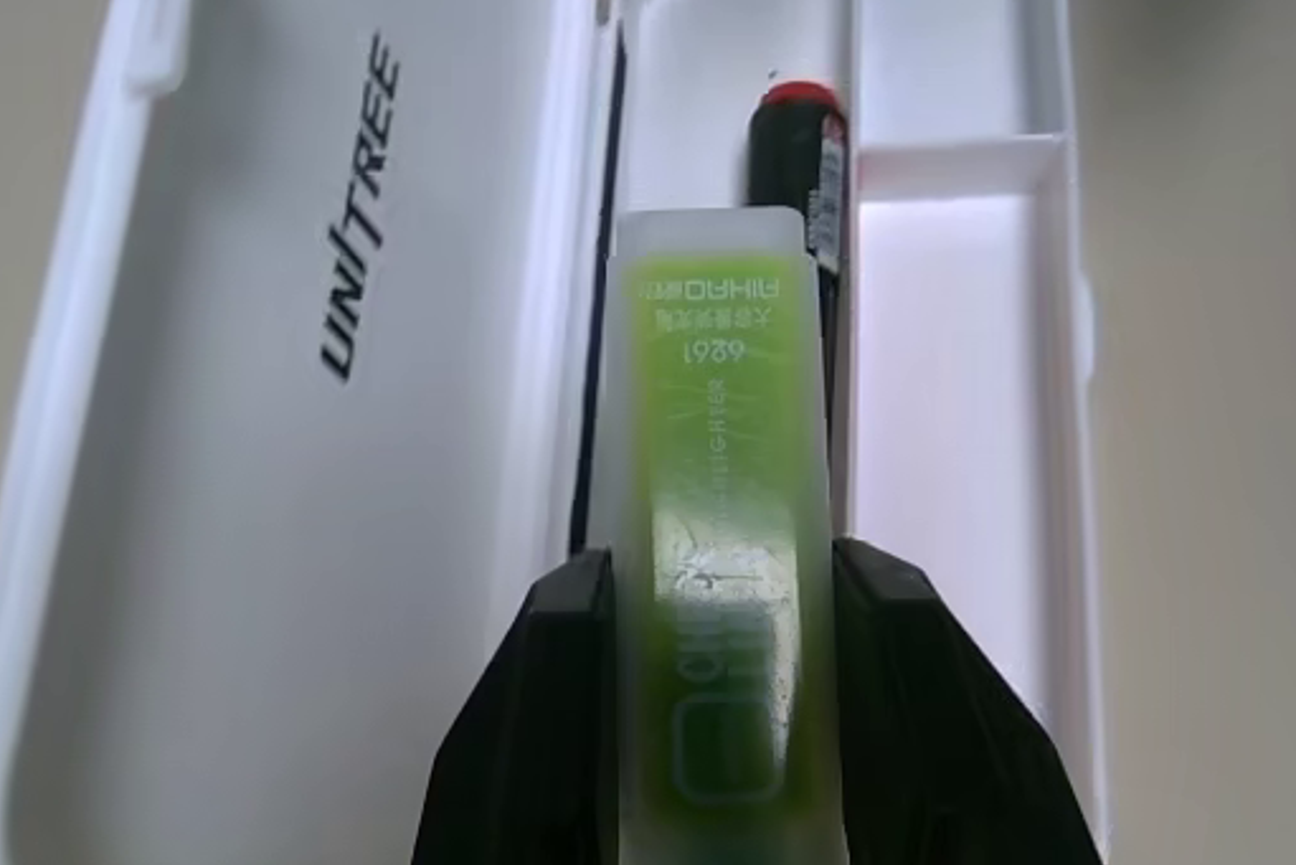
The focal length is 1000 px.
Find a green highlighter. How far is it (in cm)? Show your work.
Pixel: (729, 539)
Edges: (618, 599), (831, 588)
Size in pixels = √((831 - 618)² + (599 - 588)²) = 213 px
Real size ≈ 2.2 cm
Depth = focal length · real size / size in pixels = 1000 · 2.2 / 213 = 10.3 cm
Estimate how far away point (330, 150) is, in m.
0.134
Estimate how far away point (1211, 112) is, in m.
0.184
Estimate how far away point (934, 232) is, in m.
0.185
